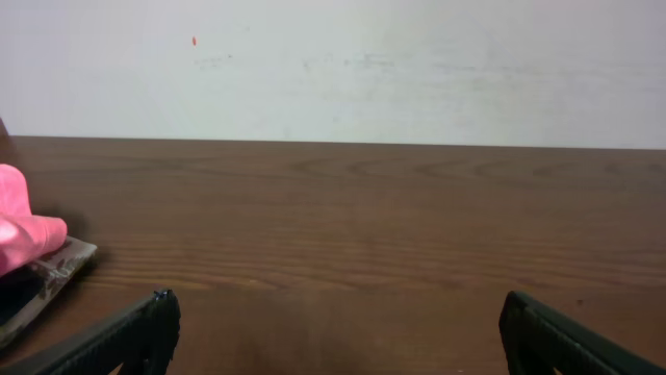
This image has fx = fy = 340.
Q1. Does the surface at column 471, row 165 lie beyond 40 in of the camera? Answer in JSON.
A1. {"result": false}

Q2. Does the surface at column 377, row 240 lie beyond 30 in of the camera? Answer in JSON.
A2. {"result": false}

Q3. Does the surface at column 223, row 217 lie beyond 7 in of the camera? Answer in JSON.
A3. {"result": true}

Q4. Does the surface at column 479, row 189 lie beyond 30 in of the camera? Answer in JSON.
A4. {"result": false}

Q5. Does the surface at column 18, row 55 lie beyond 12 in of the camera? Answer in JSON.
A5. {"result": true}

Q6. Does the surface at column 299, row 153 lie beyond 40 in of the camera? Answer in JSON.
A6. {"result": false}

